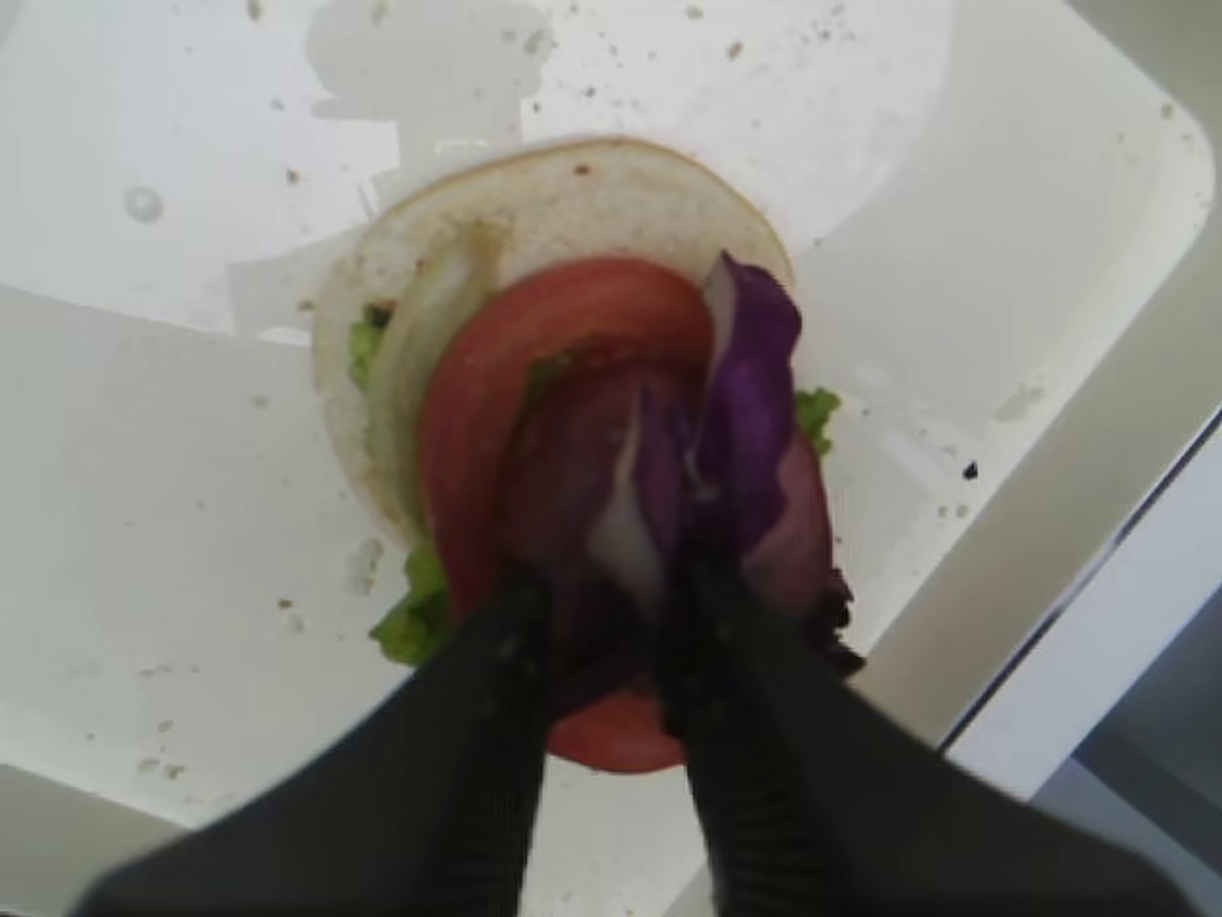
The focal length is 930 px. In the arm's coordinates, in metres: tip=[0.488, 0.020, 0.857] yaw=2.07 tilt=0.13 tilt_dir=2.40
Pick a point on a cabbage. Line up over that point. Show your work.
Cabbage: at (736, 409)
Going straight down, the gripper lands at: (621, 630)
Offset right in the image ≈ 0.017 m
Offset up in the image ≈ 0.025 m
Image right, in the arm's axes = (cos(yaw), sin(yaw)) = (cos(2.07), sin(2.07)) = (-0.479, 0.878)
Image up, in the arm's axes = (-sin(yaw), cos(yaw)) = (-0.878, -0.479)
Move = offset right · image right + offset up · image up = 0.017 · (-0.479, 0.878) + 0.025 · (-0.878, -0.479) = (-0.030, 0.003) m
Goal = tip + move = (0.488, 0.020) + (-0.030, 0.003) = (0.458, 0.023) m
Length of the move = √((-0.030)² + 0.003²) = 0.030 m
Lined up already (within 0.02 m)? 0.030 ≥ 0.02, so no
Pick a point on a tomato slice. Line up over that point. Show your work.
Tomato slice: at (518, 383)
Going straight down, the gripper lands at: (621, 630)
Offset right in the image ≈ -0.012 m
Offset up in the image ≈ 0.022 m
Image right, in the arm's axes = (cos(yaw), sin(yaw)) = (cos(2.07), sin(2.07)) = (-0.479, 0.878)
Image up, in the arm's axes = (-sin(yaw), cos(yaw)) = (-0.878, -0.479)
Move = offset right · image right + offset up · image up = -0.012 · (-0.479, 0.878) + 0.022 · (-0.878, -0.479) = (-0.014, -0.021) m
Goal = tip + move = (0.488, 0.020) + (-0.014, -0.021) = (0.474, -0.001) m
Length of the move = √((-0.014)² + (-0.021)²) = 0.025 m
Lined up already (within 0.02 m)? 0.025 ≥ 0.02, so no
